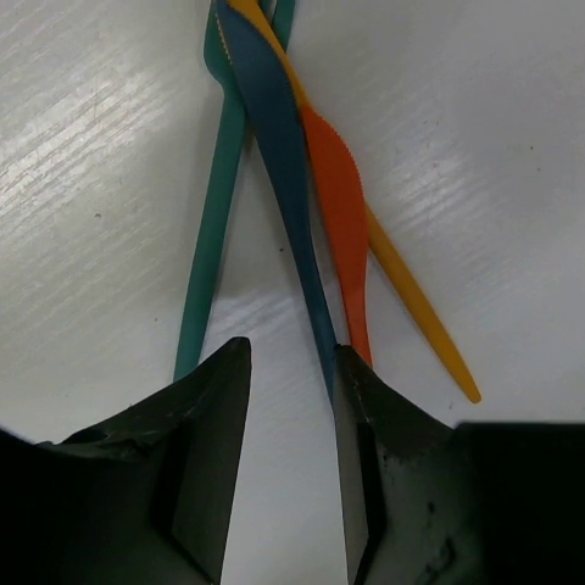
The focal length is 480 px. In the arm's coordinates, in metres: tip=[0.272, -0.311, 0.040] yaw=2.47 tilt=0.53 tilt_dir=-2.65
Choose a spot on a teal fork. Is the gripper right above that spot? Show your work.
Teal fork: at (211, 221)
Spot straight below the gripper: (275, 314)
Offset right in the image ≈ -0.020 m
Offset up in the image ≈ 0.036 m
Image right, in the arm's axes = (cos(yaw), sin(yaw)) = (cos(2.47), sin(2.47)) = (-0.783, 0.622)
Image up, in the arm's axes = (-sin(yaw), cos(yaw)) = (-0.622, -0.783)
Move = offset right × image right + offset up × image up = -0.020 × (-0.783, 0.622) + 0.036 × (-0.622, -0.783) = (-0.007, -0.041) m
New position = tip + move = (0.272, -0.311) + (-0.007, -0.041) = (0.265, -0.352) m
Length of the move = √((-0.007)² + (-0.041)²) = 0.042 m
Lined up (within 0.02 m)? 0.042 ≥ 0.02, so no
